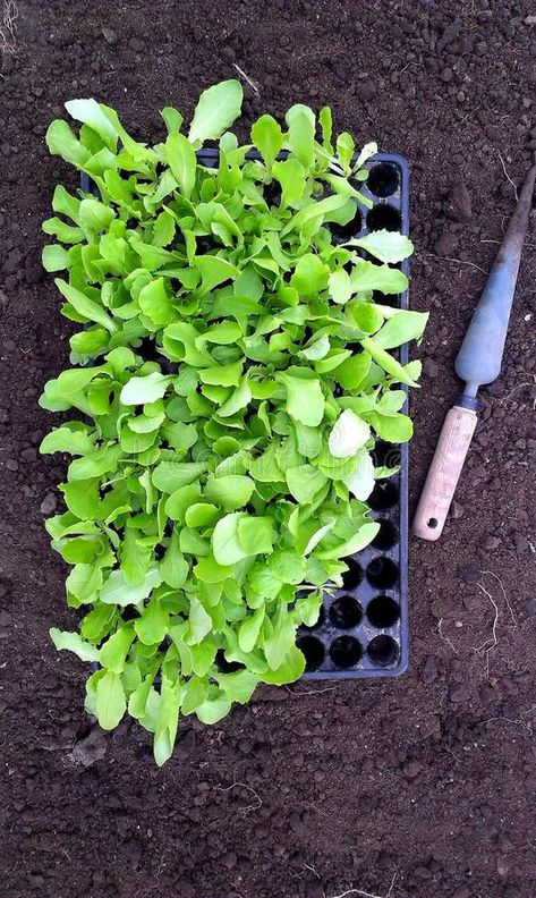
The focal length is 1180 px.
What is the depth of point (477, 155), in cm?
130.2
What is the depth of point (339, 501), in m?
1.044
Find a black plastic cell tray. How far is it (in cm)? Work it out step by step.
Location: (381, 567)
Edge pixels: (367, 163), (367, 676)
Size in the image = 676 - 163 = 513 px
Actual size ≈ 52.4 cm
Distance = focal length × actual size / size in the image = 1180 × 52.4 / 513 = 120.5 cm
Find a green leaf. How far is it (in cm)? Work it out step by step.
Location: (181, 161)
Edge pixels: (175, 132), (188, 198)
Size in the image = √((188 - 175)² + (198 - 132)²) = 67 px
Actual size ≈ 5.8 cm
Distance = focal length × actual size / size in the image = 1180 × 5.8 / 67 = 102.1 cm
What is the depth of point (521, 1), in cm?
129.5
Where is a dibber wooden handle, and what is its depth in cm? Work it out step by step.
Location: (444, 473)
Edge pixels: (423, 539), (465, 408)
Size in the image = √((465 - 423)² + (539 - 408)²) = 138 px
Actual size ≈ 14.8 cm
Distance = focal length × actual size / size in the image = 1180 × 14.8 / 138 = 126.6 cm
